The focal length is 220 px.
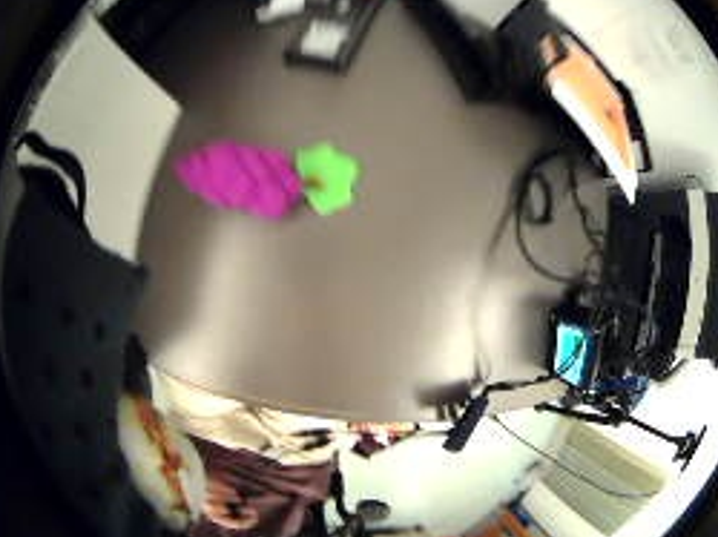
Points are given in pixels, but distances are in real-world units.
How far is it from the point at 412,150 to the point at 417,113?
0.204ft

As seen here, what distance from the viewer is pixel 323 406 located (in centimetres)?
25.1

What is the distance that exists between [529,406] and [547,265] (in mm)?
255

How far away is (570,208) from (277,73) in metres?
0.531

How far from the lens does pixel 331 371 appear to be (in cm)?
25.0

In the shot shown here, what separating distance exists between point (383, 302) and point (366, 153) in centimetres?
18.1

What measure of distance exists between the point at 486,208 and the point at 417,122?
0.502 feet

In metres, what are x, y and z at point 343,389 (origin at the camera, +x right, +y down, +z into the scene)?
(-0.022, 0.151, 0.253)

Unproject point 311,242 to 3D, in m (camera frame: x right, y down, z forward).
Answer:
(-0.053, -0.028, 0.240)

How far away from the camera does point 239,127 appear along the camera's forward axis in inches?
8.63

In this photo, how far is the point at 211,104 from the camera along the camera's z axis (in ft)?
0.696

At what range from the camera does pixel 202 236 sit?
0.746ft

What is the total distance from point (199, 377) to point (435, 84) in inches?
20.98

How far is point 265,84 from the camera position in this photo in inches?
8.54

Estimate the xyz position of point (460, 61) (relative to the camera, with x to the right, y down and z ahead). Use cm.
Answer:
(14.9, -31.5, 21.5)

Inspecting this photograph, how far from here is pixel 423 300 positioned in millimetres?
259

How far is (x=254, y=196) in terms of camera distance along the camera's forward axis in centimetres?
18.9

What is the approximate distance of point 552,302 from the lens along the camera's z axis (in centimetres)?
26.5
